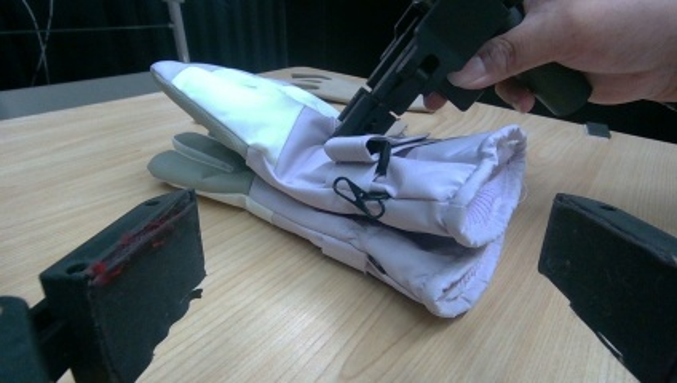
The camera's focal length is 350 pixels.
does the surface at (x=254, y=217) sit closer to the lens than the surface at (x=446, y=55) does
Reply YES or NO.

NO

does the surface at (x=353, y=284) sit closer to the lens than the surface at (x=117, y=118) does
Reply YES or NO.

YES

does the surface at (x=601, y=280) sit closer to the lens than the surface at (x=657, y=214) does
Reply YES or NO.

YES

Please compute the straight-line distance between the surface at (x=353, y=284) and the surface at (x=601, y=280). (in cm) Leave out the unit.

12.2

depth from camera for the surface at (x=147, y=307)
(in cm) Leave out the unit.

6.6

